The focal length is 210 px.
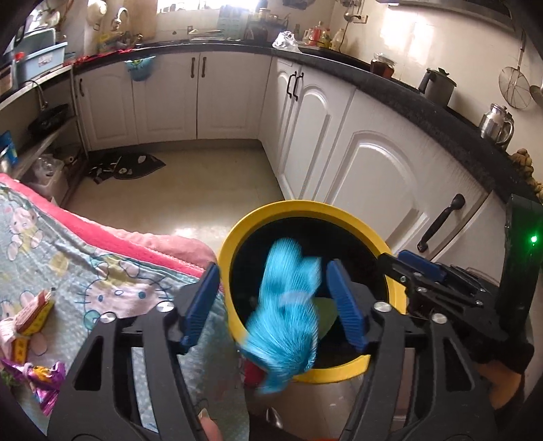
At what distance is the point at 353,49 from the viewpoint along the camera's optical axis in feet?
3.38

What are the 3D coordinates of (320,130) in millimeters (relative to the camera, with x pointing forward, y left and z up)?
(623, -158, 274)

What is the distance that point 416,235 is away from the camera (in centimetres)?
30.8

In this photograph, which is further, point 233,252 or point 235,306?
point 233,252

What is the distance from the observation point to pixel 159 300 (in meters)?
0.15

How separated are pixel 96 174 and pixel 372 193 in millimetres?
1492

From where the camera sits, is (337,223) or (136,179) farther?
(136,179)

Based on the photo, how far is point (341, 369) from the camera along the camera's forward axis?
0.17m

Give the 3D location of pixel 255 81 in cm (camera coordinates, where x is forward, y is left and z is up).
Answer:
(105.6, 9.1, 79.8)

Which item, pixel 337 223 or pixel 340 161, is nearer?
pixel 337 223

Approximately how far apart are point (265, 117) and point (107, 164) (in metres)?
1.10

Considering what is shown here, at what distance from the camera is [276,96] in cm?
98.3

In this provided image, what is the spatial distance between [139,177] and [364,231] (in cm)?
123.1

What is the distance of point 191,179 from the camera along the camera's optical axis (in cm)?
113.1

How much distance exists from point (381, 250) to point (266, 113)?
1.11m

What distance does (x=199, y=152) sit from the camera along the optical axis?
4.330 ft

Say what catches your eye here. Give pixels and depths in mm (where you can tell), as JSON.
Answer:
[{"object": "white cabinet doors", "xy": [369, 176], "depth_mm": 427}, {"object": "pale floor", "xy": [189, 183], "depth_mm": 1110}, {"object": "cartoon-print cloth", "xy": [67, 270]}, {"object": "yellow bin", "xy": [307, 210], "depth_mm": 337}, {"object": "blue wrapper", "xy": [283, 309]}]

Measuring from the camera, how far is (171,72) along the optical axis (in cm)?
87.5
